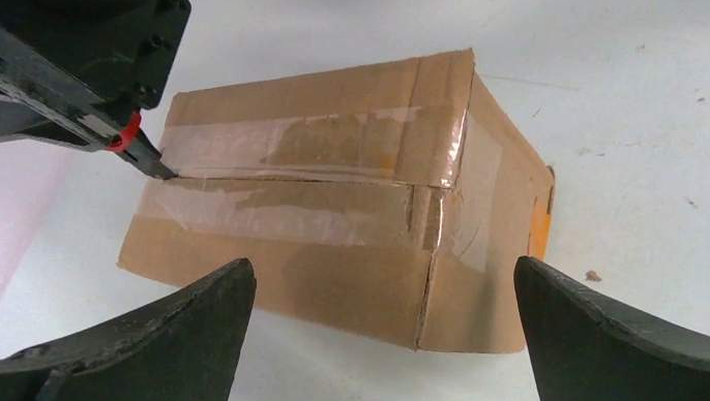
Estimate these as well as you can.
With point [608, 187] set to zero depth, point [79, 287] sits at twenty-eight centimetres.
Of the pair point [374, 198] and point [607, 99], the one farther out is point [607, 99].
Measured from the camera, the farther of point [682, 273] and point [409, 196] is point [682, 273].
The depth of point [189, 156] is twenty-two centimetres.
The real-world distance between point [409, 196] and point [608, 187] is approximately fourteen centimetres.
Point [189, 156] and point [607, 99] sit about twenty-two centimetres from each other.
As the crow flies, point [374, 198] to point [682, 273] is fifteen centimetres.
